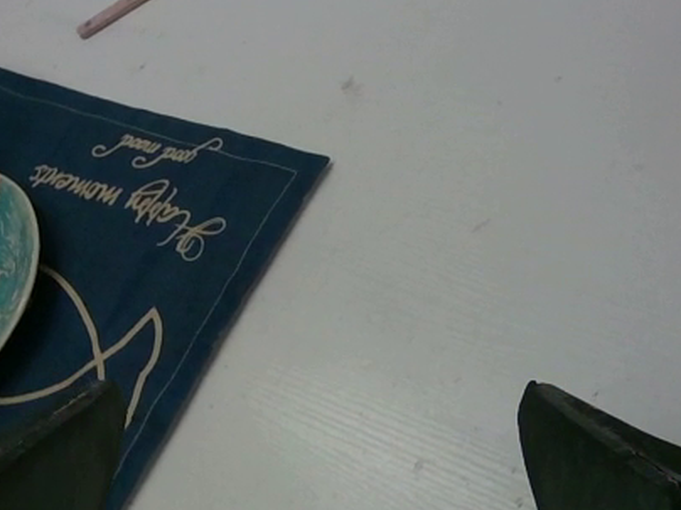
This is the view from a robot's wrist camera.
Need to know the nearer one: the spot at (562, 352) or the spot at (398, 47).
The spot at (562, 352).
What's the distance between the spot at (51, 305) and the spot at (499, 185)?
Approx. 0.311 m.
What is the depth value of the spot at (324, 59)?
Approx. 0.505 m.
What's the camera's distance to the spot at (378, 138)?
Approx. 0.454 m.
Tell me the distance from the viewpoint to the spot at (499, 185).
Approx. 0.412 m.
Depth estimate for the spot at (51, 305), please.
Approx. 0.453 m.
